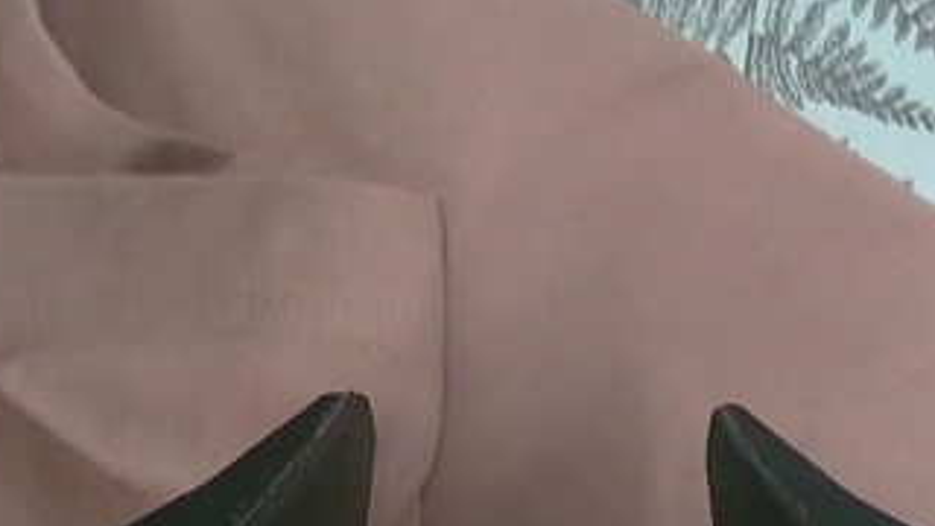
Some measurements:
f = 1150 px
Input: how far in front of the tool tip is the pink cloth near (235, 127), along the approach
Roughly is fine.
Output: Roughly 5 cm
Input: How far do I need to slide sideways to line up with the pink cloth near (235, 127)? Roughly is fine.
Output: Left by 5 cm
